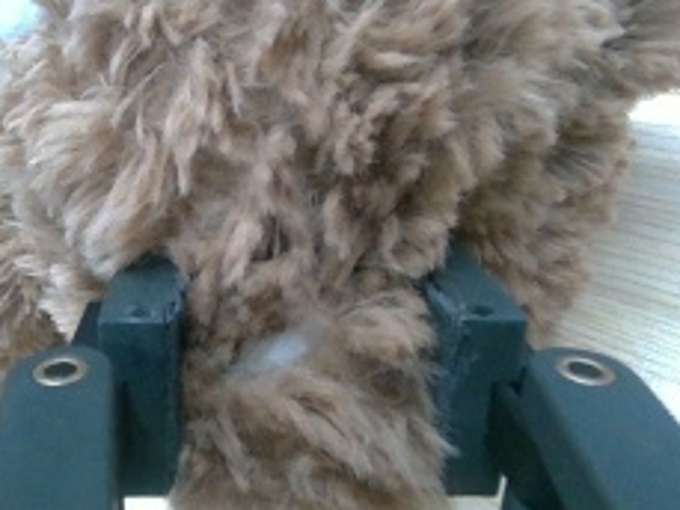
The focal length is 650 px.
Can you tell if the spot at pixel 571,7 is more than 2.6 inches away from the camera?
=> yep
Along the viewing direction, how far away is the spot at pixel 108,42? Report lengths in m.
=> 0.078 metres
